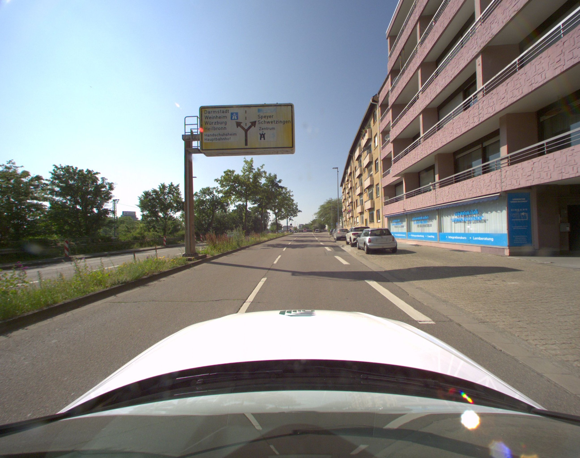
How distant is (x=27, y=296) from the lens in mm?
3925

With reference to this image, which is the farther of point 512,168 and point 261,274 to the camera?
point 512,168

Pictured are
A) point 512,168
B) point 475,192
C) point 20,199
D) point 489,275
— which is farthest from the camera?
point 20,199

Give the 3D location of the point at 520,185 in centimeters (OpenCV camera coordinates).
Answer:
(830, -152, 796)

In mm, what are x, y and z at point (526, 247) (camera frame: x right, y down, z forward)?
(9234, 788, 8616)

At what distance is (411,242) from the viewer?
54.7ft

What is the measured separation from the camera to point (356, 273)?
746cm

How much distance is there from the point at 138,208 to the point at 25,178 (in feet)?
38.4

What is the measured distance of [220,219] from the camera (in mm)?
52280

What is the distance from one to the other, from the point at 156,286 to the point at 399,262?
874 centimetres

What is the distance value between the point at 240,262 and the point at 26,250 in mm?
15317

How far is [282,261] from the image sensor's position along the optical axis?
10329mm

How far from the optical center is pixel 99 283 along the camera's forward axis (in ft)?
18.7

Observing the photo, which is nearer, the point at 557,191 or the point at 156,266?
the point at 156,266

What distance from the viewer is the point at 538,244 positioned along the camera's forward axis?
8471 millimetres

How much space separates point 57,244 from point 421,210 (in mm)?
25997

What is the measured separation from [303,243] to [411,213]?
34.2 ft

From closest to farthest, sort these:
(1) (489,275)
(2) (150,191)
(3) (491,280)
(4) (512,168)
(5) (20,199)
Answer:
(3) (491,280) < (1) (489,275) < (4) (512,168) < (5) (20,199) < (2) (150,191)

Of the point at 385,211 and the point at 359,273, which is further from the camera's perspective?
the point at 385,211

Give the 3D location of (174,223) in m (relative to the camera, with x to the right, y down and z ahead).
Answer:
(-22.46, -0.69, 40.71)

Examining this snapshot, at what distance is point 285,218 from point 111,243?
48.5 meters

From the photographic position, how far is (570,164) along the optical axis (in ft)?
21.2

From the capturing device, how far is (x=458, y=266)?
7421mm
